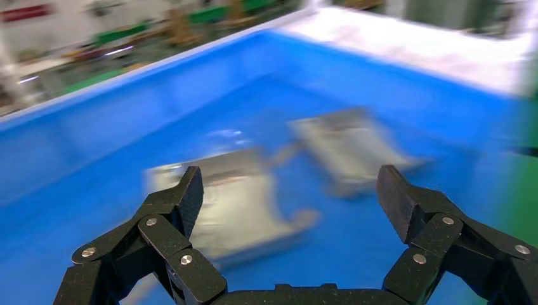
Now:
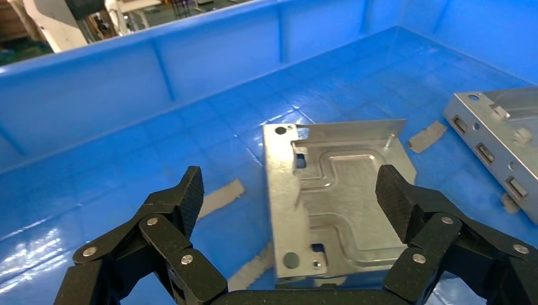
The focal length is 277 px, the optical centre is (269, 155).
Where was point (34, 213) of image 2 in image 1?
out of view
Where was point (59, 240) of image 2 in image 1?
out of view
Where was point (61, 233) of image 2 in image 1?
out of view
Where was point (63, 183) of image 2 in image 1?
out of view
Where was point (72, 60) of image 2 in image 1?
out of view
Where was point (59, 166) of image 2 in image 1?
out of view
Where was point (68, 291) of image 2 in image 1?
on the gripper
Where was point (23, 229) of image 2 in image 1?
out of view
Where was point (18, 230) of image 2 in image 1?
out of view
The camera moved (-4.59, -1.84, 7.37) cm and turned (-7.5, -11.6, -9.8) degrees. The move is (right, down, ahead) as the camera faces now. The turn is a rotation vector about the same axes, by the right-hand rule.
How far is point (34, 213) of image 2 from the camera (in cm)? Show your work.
In image 1: out of view, so can't triangulate
Depth ≈ 25.8 cm
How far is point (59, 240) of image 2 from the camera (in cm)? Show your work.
In image 1: out of view, so can't triangulate
Depth ≈ 23.8 cm
